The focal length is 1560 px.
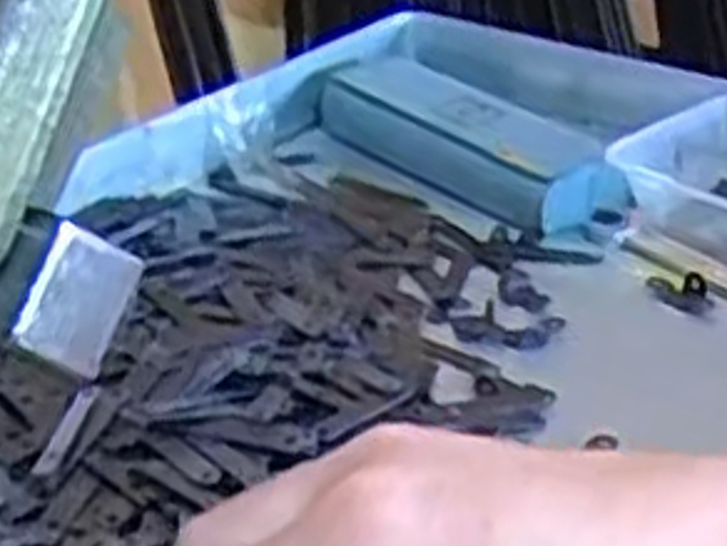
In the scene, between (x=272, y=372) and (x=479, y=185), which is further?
(x=479, y=185)

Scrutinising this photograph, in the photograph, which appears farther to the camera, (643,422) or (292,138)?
(292,138)

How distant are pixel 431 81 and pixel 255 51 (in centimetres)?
115.7

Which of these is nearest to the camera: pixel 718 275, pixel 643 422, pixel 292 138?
pixel 643 422

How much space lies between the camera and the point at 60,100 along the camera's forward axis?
230mm

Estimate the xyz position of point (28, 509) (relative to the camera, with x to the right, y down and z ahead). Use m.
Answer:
(-0.099, 0.071, 0.485)

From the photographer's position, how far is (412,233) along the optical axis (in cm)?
67.5

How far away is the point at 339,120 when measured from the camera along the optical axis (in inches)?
30.16

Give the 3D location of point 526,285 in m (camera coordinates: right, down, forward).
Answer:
(0.067, 0.005, 0.635)

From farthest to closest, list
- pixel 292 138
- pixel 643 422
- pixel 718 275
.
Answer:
pixel 292 138 → pixel 718 275 → pixel 643 422

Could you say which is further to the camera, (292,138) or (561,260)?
(292,138)

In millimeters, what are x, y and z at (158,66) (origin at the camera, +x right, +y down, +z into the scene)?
(-215, -219, 1702)

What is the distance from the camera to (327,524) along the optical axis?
1.051ft

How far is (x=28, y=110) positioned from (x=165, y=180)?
479mm

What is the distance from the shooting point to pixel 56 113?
0.230 metres

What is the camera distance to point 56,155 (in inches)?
9.16

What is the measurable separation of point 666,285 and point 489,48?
0.734 ft

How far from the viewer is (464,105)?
73.4cm

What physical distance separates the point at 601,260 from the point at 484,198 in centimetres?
6.4

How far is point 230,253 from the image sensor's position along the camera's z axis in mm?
641

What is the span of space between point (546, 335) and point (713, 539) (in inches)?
11.16

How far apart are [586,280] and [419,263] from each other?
0.070m

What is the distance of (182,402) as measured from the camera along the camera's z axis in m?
0.528
